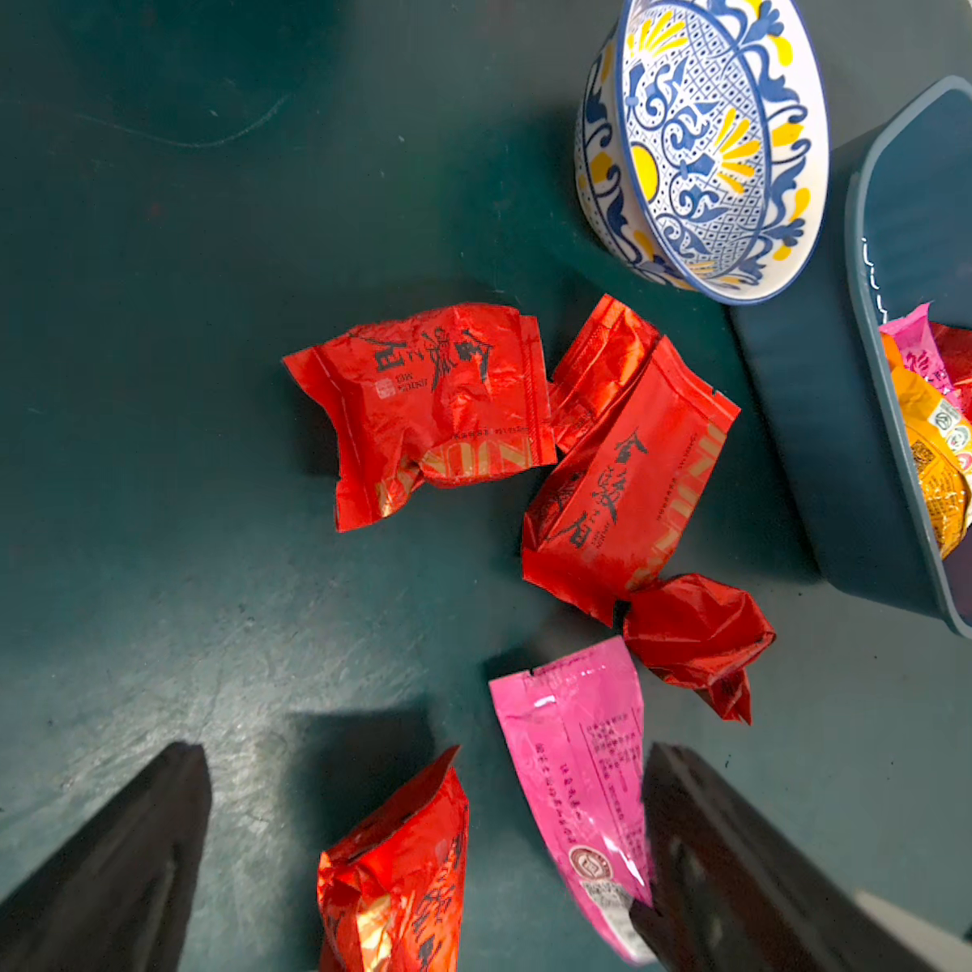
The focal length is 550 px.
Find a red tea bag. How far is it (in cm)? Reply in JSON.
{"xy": [428, 390], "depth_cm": 16.6}
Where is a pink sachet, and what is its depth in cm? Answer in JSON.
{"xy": [569, 706], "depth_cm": 20.6}
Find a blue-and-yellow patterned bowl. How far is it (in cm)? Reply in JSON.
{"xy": [704, 143], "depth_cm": 23.7}
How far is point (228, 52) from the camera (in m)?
0.163
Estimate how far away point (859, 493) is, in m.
0.262
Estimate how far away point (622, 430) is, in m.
0.203
